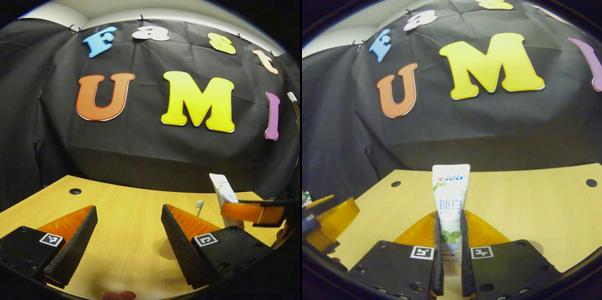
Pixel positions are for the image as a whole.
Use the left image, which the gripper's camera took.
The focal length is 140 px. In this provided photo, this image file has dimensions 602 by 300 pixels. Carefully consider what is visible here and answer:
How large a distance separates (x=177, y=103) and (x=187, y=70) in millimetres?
222

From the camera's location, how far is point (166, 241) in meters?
0.271

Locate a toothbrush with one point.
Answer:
(199, 205)

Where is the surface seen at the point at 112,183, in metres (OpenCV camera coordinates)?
(-0.170, 0.177, 0.581)

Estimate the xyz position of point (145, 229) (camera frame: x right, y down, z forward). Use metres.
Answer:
(-0.005, 0.252, 0.313)

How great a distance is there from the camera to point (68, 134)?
552 millimetres

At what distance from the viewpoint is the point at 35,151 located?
524mm

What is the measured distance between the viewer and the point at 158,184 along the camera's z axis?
22.57 inches

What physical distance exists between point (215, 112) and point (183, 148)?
0.247m

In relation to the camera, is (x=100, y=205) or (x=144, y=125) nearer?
(x=100, y=205)

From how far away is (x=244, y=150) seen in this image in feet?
1.779

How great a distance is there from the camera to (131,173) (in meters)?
0.569

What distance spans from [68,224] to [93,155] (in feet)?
1.684

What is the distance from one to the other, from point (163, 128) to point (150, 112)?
94 mm

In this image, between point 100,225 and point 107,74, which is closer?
point 100,225

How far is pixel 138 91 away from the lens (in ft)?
1.828

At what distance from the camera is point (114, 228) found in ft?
0.962

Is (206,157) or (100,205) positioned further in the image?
(206,157)
